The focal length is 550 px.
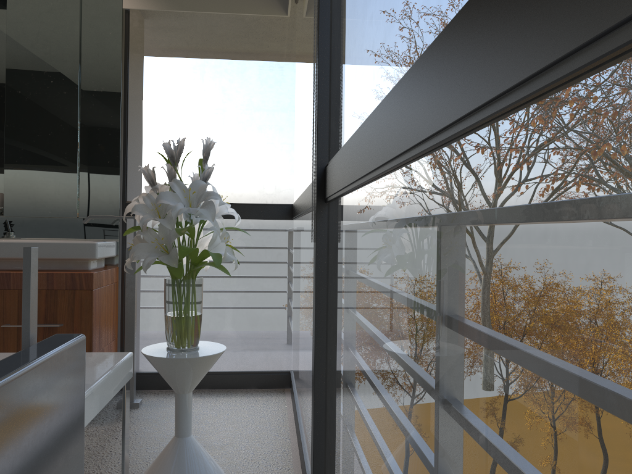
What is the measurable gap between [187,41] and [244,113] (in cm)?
357

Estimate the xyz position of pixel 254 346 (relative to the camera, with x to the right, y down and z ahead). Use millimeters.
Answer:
(-967, 1811, 8618)

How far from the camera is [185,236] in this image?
2209mm

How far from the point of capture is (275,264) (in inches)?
220

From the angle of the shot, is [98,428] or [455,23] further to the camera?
[98,428]

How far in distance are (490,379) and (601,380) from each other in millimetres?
15879

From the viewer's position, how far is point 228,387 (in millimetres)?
3180

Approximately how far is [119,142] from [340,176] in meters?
2.38

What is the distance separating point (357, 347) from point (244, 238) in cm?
3922

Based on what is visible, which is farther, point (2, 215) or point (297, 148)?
point (297, 148)

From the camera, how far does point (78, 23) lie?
3.07 meters

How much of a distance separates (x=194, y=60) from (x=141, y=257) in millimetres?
4170

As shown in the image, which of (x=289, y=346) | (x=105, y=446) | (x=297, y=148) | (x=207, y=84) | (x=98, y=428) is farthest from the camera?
(x=289, y=346)

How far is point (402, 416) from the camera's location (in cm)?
248

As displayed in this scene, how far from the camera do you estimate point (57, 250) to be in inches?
106

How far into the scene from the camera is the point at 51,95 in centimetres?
306

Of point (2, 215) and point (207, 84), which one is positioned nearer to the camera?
point (2, 215)

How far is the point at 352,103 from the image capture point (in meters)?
1.76

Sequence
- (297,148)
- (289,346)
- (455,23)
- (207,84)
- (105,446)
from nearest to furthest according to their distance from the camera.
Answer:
(455,23) → (105,446) → (297,148) → (207,84) → (289,346)

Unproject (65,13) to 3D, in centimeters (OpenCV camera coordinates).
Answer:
(-141, -122, 307)

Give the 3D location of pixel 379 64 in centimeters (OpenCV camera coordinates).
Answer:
(19, -50, 163)

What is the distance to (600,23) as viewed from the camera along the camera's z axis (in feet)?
0.76

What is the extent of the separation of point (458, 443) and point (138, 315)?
5.49m
